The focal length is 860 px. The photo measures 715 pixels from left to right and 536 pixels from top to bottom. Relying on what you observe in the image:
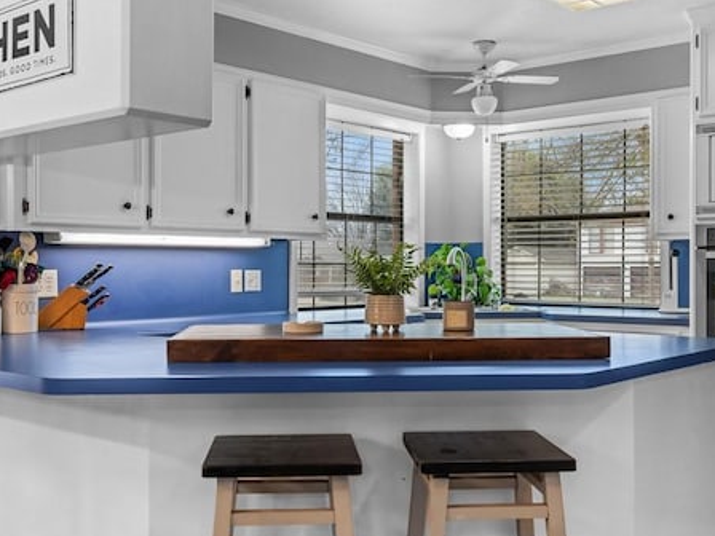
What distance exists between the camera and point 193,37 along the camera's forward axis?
2.36 metres

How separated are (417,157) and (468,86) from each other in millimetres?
981

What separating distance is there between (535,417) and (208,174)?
233 cm

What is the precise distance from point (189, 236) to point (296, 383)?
2227mm

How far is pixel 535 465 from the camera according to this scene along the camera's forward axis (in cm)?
209

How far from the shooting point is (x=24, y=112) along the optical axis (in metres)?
2.47

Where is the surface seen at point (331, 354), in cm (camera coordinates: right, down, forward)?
(-8, 25, 246)

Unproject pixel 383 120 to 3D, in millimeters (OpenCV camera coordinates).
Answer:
(167, -938, 5440)

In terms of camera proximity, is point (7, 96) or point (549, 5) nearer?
point (7, 96)

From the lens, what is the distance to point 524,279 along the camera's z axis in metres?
5.80

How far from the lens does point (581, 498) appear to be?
8.24ft

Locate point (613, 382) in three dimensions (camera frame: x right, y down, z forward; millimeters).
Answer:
(691, 308, 2317)

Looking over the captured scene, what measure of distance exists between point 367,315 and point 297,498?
0.60 metres

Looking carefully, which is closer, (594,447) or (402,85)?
(594,447)

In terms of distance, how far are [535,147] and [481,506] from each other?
400cm

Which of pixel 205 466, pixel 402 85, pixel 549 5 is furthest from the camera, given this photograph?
pixel 402 85

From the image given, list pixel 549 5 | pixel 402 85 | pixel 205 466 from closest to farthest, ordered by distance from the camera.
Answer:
1. pixel 205 466
2. pixel 549 5
3. pixel 402 85

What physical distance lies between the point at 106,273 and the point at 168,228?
363 mm

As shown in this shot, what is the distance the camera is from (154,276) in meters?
4.32

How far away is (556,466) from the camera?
6.84 feet

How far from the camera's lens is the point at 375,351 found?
2.48 meters

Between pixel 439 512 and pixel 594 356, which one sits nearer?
pixel 439 512

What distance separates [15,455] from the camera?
2789 millimetres
